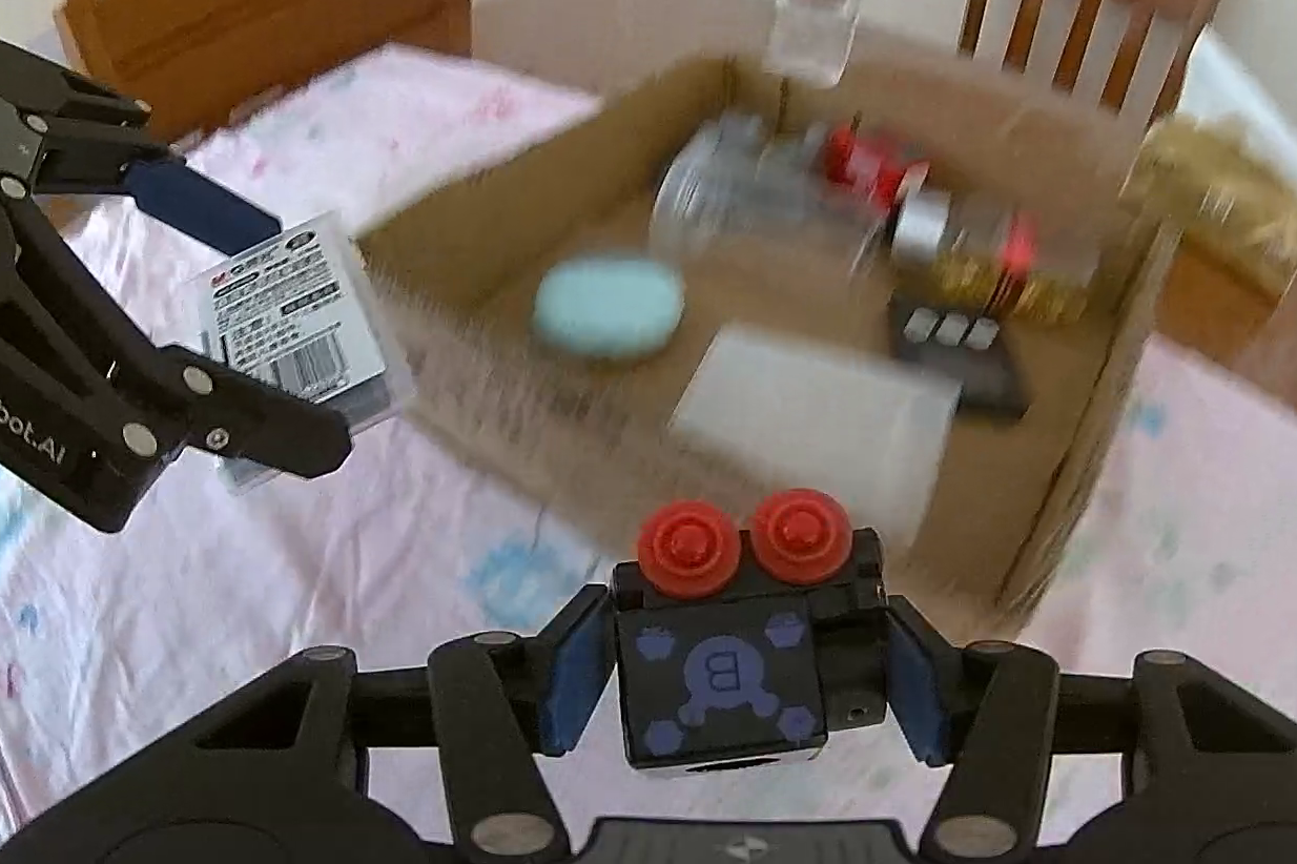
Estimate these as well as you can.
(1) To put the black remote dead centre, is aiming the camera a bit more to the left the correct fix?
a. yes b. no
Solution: b
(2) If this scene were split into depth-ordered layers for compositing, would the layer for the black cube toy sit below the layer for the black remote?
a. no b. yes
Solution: a
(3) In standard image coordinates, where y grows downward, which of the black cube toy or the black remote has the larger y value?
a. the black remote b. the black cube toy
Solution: b
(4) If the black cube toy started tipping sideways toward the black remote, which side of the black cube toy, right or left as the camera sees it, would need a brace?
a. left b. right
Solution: b
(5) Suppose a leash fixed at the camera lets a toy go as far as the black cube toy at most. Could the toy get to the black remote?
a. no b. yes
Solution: a
